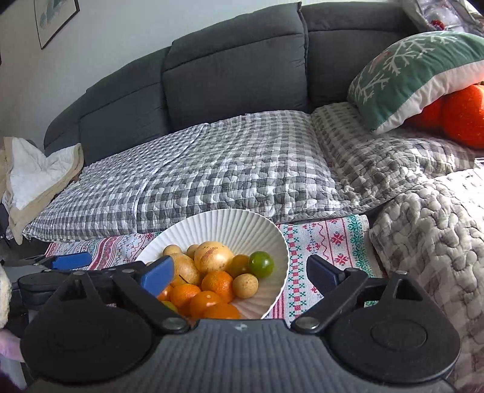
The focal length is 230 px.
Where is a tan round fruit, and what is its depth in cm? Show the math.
Location: (244, 285)
Opposite edges: (232, 285), (258, 285)
Apparent size = 258 − 232 = 26 px
True size ≈ 2.6 cm
Depth = focal length × true size ÷ apparent size = 230 × 2.6 ÷ 26 = 23.0 cm
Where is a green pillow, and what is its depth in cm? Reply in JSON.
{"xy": [375, 88], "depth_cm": 29.7}
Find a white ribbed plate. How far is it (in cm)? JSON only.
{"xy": [247, 232], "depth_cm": 28.8}
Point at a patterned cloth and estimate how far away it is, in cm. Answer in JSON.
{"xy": [341, 240], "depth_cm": 24.8}
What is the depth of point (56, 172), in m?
0.923
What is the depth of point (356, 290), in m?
0.071
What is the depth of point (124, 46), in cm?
87.8
